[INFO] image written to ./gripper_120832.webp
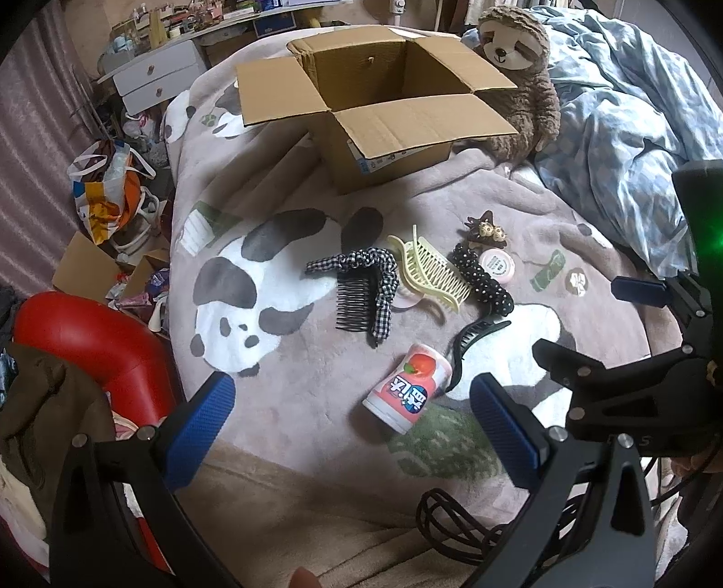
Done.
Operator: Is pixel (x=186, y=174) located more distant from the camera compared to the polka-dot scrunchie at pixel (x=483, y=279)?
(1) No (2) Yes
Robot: (2) Yes
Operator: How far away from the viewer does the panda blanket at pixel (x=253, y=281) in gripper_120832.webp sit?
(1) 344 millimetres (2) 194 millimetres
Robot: (1) 344 millimetres
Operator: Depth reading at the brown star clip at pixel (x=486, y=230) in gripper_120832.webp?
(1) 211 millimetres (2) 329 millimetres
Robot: (2) 329 millimetres
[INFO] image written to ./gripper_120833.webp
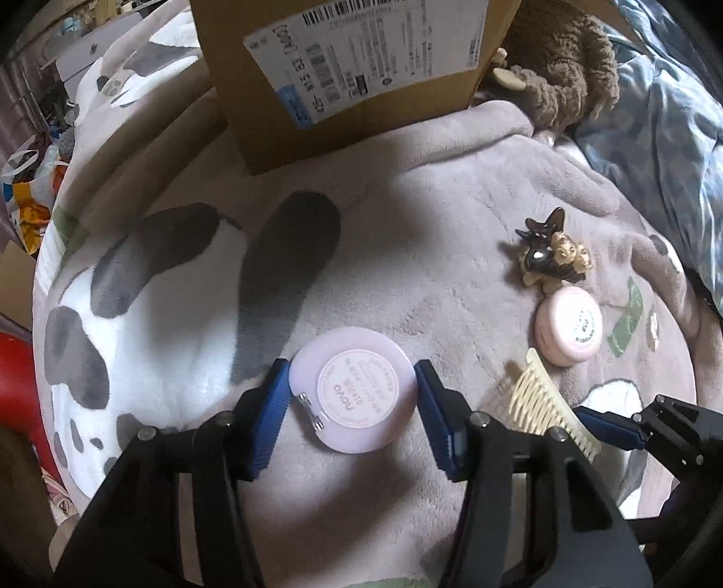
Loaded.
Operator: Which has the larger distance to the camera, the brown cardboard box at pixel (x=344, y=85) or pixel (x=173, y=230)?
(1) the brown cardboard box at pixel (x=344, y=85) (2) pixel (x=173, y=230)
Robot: (2) pixel (x=173, y=230)
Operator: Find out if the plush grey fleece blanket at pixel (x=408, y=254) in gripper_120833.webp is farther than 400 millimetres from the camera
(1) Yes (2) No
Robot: (2) No
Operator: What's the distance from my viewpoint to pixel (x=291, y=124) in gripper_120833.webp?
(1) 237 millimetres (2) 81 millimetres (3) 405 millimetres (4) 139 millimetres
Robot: (4) 139 millimetres
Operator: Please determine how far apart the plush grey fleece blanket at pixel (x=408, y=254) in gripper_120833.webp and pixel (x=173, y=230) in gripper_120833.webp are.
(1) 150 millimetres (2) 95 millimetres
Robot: (1) 150 millimetres
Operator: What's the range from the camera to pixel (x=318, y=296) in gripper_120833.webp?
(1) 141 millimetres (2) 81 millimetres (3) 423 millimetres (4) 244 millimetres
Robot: (1) 141 millimetres
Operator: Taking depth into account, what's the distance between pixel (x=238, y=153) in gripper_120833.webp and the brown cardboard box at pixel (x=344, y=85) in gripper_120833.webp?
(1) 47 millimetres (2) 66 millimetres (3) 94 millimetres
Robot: (3) 94 millimetres
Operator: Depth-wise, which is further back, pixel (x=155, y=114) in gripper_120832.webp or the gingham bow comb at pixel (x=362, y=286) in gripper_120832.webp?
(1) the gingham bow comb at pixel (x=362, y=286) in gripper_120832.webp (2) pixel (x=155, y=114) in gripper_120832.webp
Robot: (2) pixel (x=155, y=114) in gripper_120832.webp
